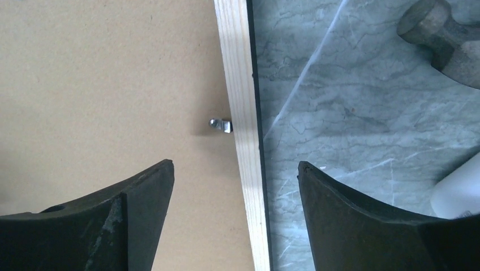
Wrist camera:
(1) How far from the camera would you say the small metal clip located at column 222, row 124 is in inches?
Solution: 6.6 inches
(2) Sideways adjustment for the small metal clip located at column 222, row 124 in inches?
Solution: 0.4 inches to the left
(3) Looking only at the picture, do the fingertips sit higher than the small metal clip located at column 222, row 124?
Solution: no
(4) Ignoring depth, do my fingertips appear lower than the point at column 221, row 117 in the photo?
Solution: yes
